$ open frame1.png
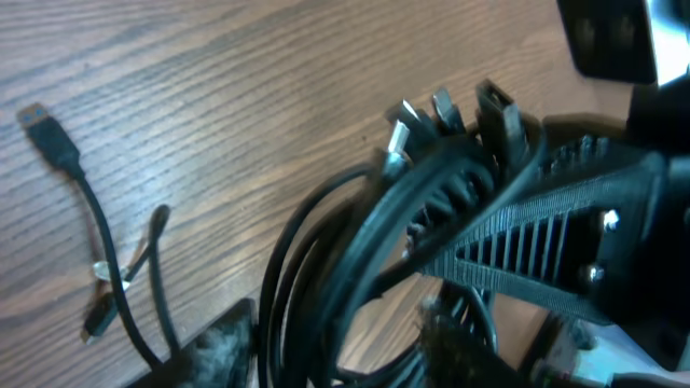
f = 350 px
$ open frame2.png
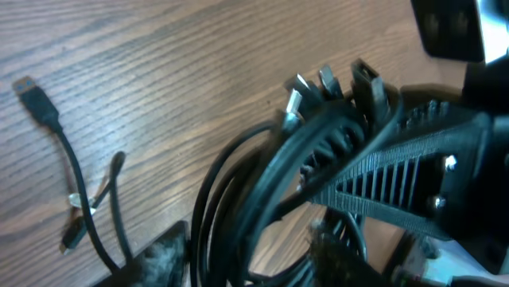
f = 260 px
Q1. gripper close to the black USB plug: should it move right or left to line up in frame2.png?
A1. left

